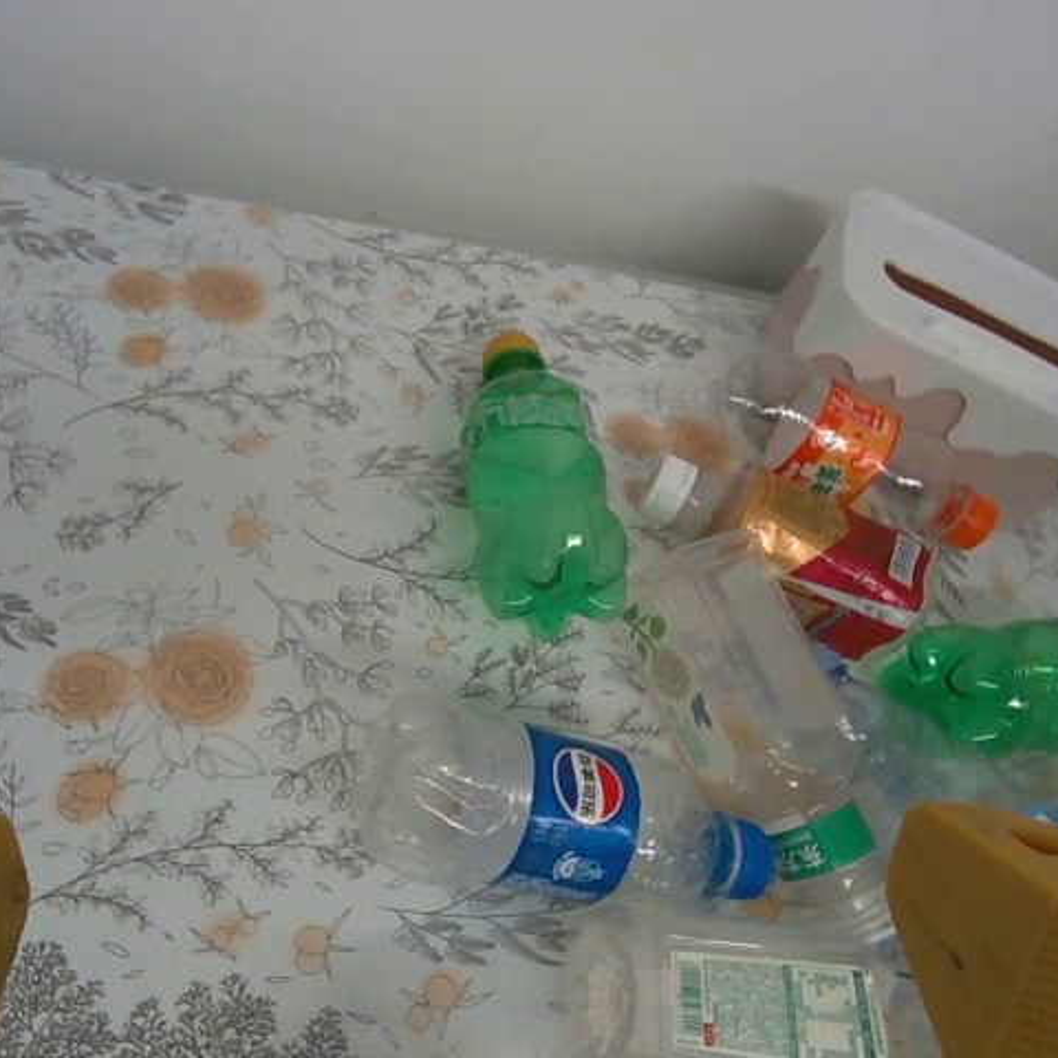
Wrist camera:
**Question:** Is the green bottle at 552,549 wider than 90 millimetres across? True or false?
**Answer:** false

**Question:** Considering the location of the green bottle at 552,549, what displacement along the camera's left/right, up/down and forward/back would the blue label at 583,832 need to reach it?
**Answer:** left 4 millimetres / up 91 millimetres / forward 50 millimetres

